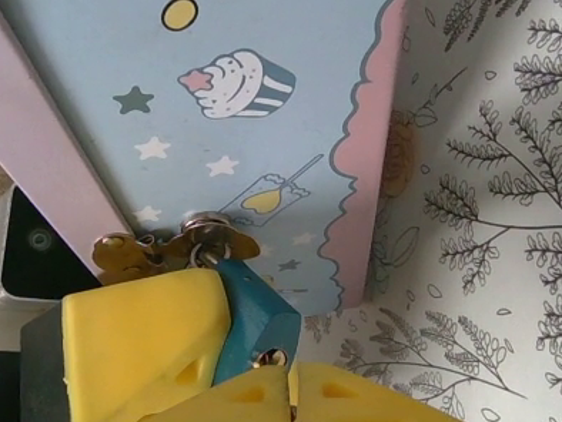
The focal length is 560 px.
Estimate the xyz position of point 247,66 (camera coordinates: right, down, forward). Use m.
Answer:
(-0.006, -0.024, 0.092)

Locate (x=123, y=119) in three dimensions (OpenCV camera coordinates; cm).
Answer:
(-2.8, -1.6, 9.7)

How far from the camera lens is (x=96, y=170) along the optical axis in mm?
109

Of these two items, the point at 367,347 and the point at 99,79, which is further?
the point at 367,347

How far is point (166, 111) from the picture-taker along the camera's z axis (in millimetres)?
98

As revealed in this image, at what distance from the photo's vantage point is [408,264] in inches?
7.07

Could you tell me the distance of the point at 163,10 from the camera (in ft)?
0.26

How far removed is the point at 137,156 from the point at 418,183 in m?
0.10

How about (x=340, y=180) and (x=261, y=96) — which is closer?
(x=261, y=96)

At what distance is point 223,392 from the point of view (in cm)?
8.2

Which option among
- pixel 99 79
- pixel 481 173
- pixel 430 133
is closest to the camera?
pixel 99 79

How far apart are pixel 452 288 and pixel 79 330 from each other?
0.327 feet

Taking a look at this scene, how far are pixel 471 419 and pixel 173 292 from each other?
9.0 cm

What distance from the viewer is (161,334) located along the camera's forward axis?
0.367 feet

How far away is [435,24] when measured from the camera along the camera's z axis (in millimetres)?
165

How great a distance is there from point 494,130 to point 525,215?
24mm

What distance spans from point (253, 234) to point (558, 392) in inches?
3.03

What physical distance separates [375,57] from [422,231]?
89mm

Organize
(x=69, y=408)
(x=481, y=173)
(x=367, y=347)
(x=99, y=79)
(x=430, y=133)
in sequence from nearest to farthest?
(x=99, y=79) < (x=69, y=408) < (x=481, y=173) < (x=430, y=133) < (x=367, y=347)

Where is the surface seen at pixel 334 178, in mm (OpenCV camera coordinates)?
(12, -7, 123)

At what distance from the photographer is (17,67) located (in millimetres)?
83

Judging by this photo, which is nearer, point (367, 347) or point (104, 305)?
point (104, 305)

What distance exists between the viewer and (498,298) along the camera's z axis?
14.1 cm
